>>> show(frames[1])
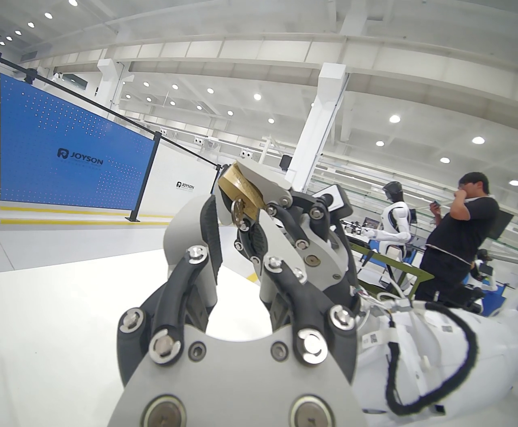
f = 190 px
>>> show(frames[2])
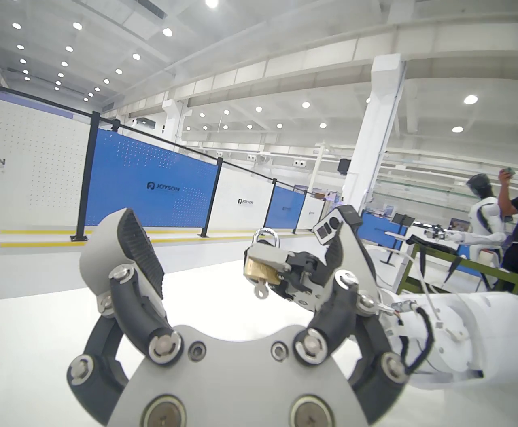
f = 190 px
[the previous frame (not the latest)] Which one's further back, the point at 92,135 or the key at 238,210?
It's the point at 92,135.
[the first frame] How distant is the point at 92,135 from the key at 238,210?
That's roughly 2.23 m.
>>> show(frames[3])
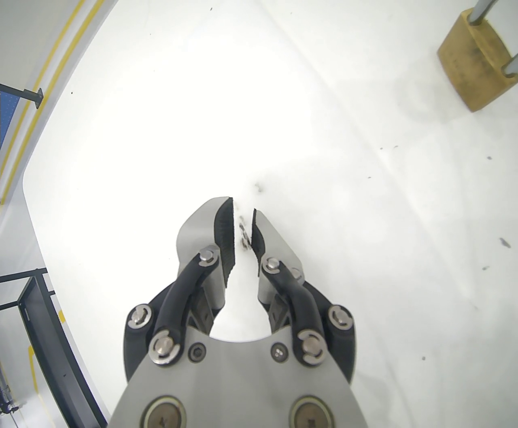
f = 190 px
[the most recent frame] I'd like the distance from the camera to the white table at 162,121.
It's 0.19 m away.
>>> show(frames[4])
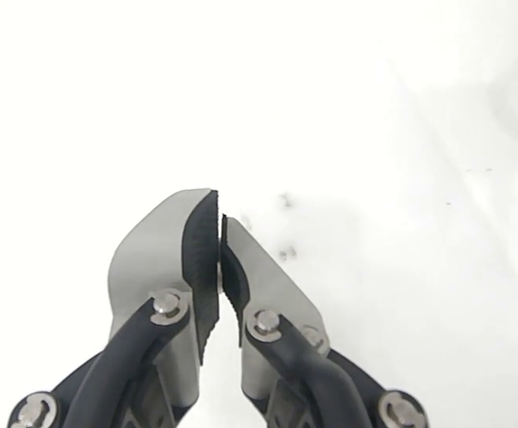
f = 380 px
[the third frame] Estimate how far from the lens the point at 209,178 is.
Approximately 0.17 m.
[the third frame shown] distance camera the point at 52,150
Depth: 0.29 m.
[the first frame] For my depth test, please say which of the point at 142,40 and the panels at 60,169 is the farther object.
It would be the point at 142,40.
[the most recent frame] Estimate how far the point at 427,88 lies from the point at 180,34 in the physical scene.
I get 0.15 m.
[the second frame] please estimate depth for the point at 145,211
Approximately 2.09 m.
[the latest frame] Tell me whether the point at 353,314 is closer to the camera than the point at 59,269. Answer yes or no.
Yes
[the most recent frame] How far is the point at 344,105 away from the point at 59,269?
About 0.20 m.
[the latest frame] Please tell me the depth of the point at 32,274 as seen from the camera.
Estimated at 0.24 m.
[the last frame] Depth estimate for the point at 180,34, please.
0.24 m, roughly.
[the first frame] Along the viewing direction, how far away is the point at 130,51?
I'd say 5.66 m.
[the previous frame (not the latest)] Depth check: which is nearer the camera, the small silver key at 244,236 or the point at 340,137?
The point at 340,137 is closer to the camera.
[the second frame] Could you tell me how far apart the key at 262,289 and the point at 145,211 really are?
Around 2.16 m.
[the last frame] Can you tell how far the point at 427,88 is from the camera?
The depth is 0.19 m.
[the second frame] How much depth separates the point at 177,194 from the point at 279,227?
Roughly 1.85 m farther from the camera.
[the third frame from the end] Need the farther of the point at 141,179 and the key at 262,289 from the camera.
Probably the point at 141,179.
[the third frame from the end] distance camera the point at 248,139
It's about 8.71 m away.
